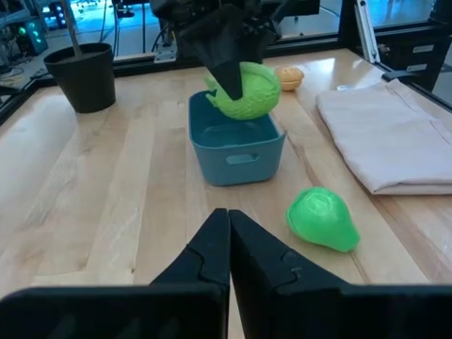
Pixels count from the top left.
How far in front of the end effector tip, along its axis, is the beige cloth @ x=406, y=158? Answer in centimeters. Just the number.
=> 22
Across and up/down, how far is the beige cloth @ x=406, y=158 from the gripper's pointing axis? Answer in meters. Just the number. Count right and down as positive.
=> (+0.21, +0.04)
